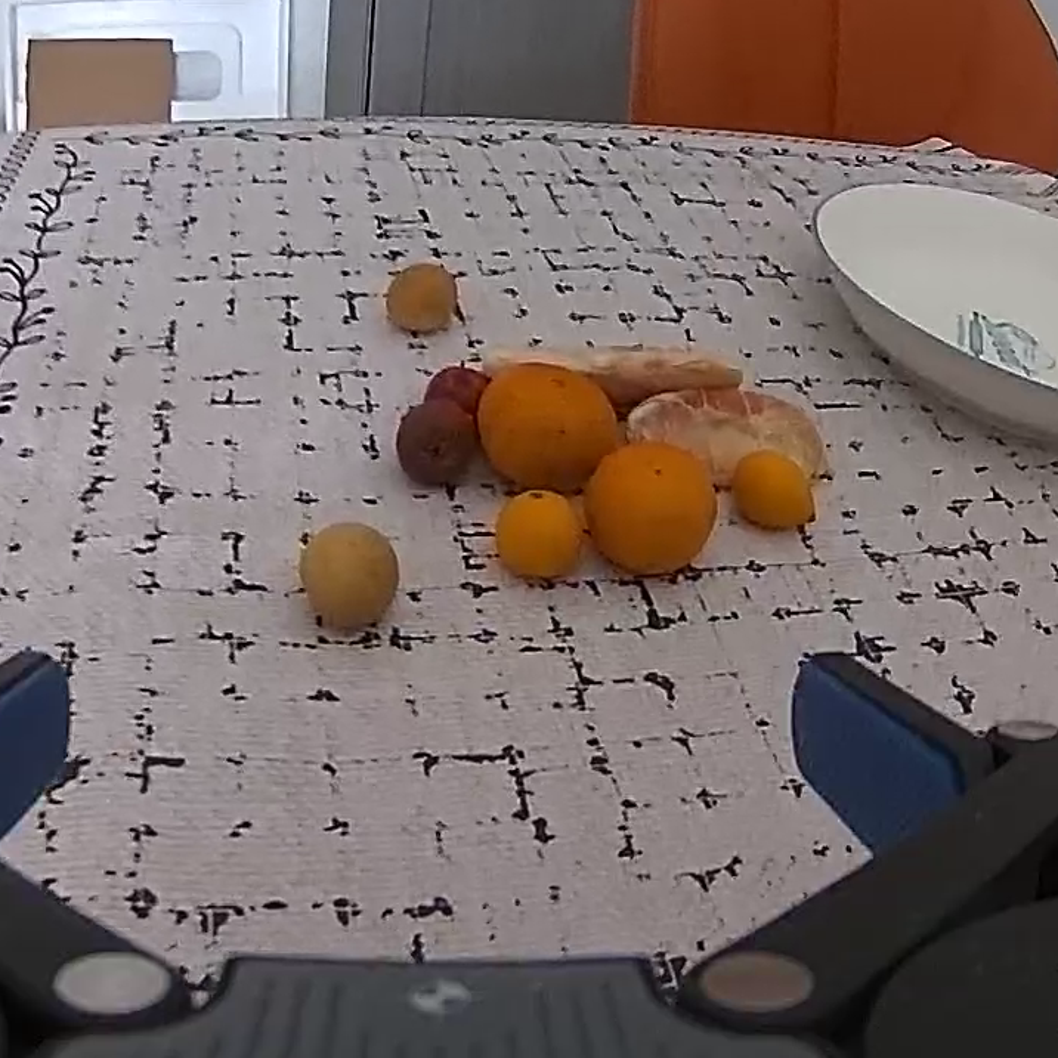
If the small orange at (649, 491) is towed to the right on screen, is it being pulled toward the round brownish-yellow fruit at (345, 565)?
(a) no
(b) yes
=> (a)
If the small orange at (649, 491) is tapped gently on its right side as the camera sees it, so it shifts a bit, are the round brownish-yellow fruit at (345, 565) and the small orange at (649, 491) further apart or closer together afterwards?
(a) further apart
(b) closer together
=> (b)
